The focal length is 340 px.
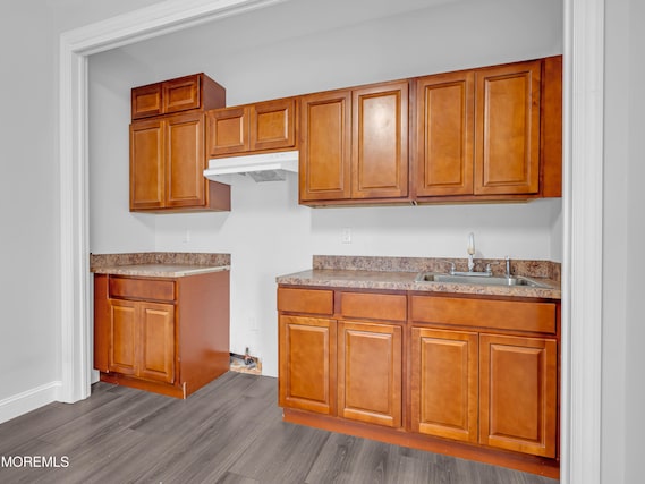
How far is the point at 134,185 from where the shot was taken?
2.99 meters

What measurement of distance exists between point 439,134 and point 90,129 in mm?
2713

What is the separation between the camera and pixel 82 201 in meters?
2.48

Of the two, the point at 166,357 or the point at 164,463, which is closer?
the point at 164,463

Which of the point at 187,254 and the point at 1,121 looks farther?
the point at 187,254

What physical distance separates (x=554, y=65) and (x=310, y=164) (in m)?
1.48

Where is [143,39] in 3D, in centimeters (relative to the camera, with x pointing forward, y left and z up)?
(230, 124, 140)

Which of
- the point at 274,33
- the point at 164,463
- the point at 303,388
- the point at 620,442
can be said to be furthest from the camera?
the point at 274,33

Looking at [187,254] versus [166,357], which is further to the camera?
[187,254]

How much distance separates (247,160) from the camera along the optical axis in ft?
8.35

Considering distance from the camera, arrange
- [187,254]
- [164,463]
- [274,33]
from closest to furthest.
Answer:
[164,463]
[274,33]
[187,254]

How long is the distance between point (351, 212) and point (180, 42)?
2.04 m

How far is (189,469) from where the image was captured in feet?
5.58

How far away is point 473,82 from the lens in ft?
6.39

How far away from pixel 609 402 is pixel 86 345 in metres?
3.16

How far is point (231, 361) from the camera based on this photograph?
9.83ft

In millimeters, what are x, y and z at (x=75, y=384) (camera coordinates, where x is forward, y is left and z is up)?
(2435, 1813, -1047)

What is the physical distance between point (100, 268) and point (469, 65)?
126 inches

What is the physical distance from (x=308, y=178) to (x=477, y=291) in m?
1.28

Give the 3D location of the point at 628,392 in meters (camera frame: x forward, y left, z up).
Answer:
(1.25, -1.12, -0.55)

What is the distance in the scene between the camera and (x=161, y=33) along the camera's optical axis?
7.34 feet

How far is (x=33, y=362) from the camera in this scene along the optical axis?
91.6 inches

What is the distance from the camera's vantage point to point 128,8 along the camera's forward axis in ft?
7.39
